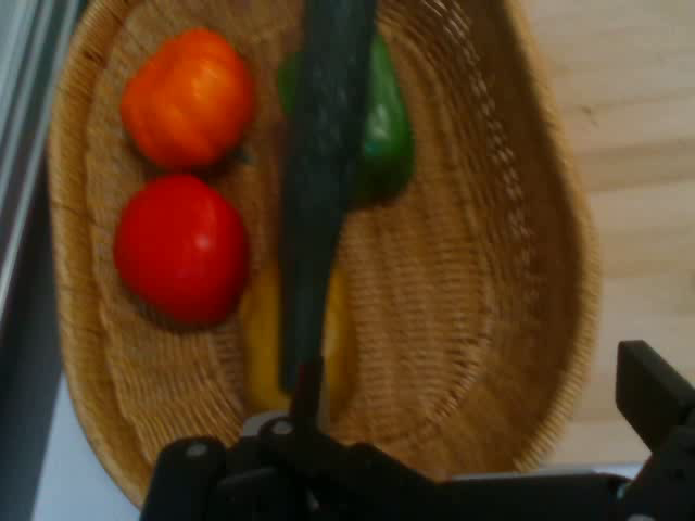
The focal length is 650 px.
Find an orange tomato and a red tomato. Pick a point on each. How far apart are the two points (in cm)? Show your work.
Orange tomato: pixel (187, 103), depth ≈ 34.9 cm
Red tomato: pixel (181, 244), depth ≈ 33.0 cm
Difference across the image ≈ 7.5 cm
Depth difference = 34.9 - 33.0 = 1.9 cm
Distance = √(difference across the image² + depth difference²) = √(7.5² + 1.9²) = 7.7 cm
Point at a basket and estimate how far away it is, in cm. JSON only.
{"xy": [471, 271], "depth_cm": 35.4}
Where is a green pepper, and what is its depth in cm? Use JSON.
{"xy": [384, 170], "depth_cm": 34.3}
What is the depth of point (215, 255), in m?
0.337
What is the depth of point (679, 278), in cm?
33.5
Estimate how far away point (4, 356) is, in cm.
44.0
